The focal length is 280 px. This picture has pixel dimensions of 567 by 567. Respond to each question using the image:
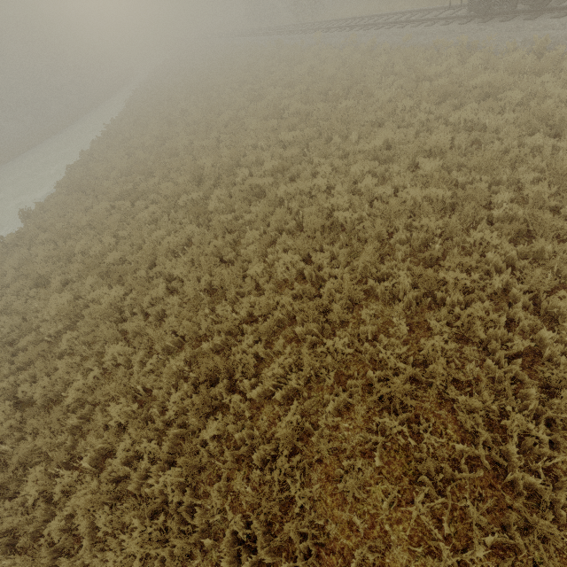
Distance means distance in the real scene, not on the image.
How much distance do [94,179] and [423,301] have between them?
19451 millimetres

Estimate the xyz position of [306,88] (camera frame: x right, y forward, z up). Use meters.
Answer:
(1.19, 14.91, 10.27)

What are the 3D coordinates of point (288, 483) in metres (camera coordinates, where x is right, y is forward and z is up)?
(0.07, 4.24, -2.99)

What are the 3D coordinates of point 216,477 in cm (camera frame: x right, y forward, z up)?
(-111, 469, -322)

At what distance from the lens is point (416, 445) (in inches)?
163

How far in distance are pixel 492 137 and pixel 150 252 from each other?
1049cm

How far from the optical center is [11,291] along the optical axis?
1050 cm

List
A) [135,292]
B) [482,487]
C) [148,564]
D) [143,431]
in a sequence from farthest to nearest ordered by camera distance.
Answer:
1. [135,292]
2. [143,431]
3. [148,564]
4. [482,487]

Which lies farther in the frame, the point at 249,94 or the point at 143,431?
the point at 249,94

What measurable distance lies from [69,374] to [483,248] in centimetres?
992

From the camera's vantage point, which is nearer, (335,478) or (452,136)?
(335,478)

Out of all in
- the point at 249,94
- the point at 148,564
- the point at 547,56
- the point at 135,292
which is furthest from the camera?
the point at 249,94

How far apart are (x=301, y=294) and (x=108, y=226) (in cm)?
982

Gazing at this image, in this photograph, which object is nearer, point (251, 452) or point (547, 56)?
point (251, 452)

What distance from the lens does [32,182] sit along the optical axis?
24031 mm

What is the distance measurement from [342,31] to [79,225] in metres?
21.2

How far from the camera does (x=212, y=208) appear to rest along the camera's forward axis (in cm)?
961

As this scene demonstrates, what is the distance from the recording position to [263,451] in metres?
4.49

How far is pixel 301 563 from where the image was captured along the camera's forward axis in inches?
140

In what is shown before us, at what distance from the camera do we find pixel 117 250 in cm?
995

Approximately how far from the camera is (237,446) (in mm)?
4910
